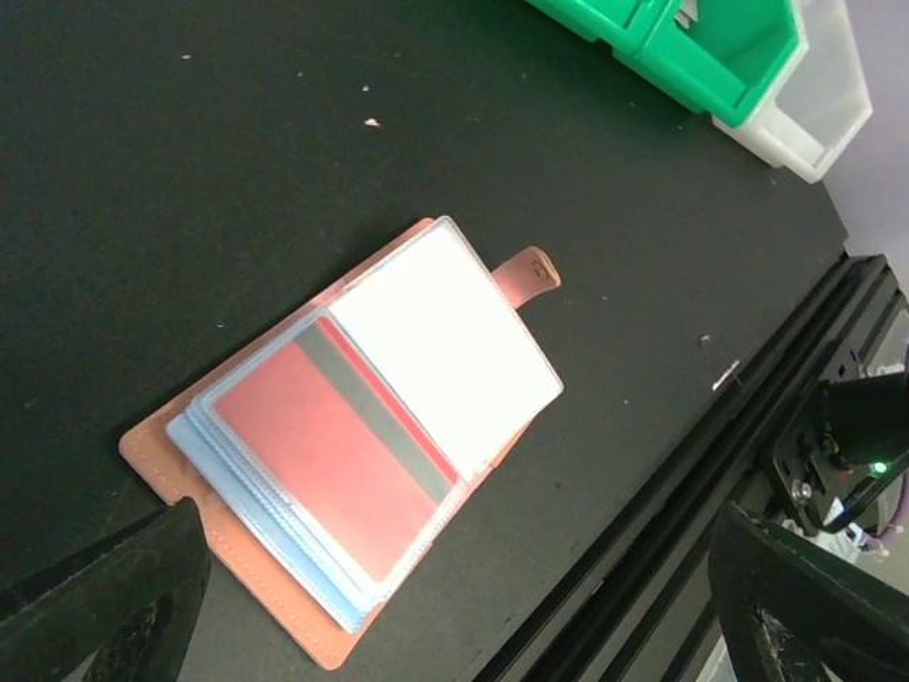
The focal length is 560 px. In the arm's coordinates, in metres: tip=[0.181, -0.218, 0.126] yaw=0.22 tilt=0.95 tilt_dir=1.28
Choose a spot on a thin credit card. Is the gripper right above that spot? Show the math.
Thin credit card: at (314, 412)
Spot straight below the gripper: (271, 538)
Offset right in the picture ≈ 0.008 m
Offset up in the picture ≈ 0.042 m
Picture right, in the arm's axes = (cos(yaw), sin(yaw)) = (cos(0.22), sin(0.22)) = (0.976, 0.218)
Picture up, in the arm's axes = (-sin(yaw), cos(yaw)) = (-0.218, 0.976)
Move = offset right * picture right + offset up * picture up = 0.008 * (0.976, 0.218) + 0.042 * (-0.218, 0.976) = (-0.001, 0.043) m
Goal = tip + move = (0.181, -0.218) + (-0.001, 0.043) = (0.180, -0.175) m
Length of the move = sqrt((-0.001)^2 + 0.043^2) = 0.043 m
Lined up (within 0.02 m)? 0.043 >= 0.02, so no
